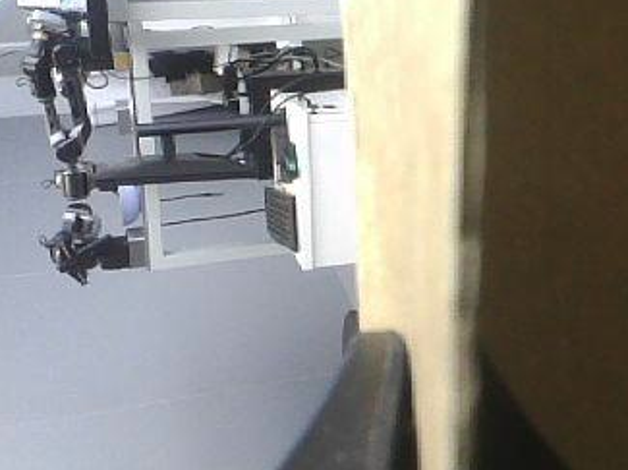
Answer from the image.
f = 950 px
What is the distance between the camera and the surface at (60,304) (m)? The surface at (60,304) sits about 3.230 meters away.
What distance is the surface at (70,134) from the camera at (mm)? The surface at (70,134) sits about 2691 millimeters away.
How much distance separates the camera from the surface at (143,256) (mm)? The camera is 2862 millimeters from the surface at (143,256).
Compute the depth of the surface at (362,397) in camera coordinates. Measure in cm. Roughly 9.9 centimeters from the viewpoint.
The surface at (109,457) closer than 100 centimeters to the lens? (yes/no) No
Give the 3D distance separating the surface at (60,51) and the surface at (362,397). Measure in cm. I'd say 261.1 centimeters.
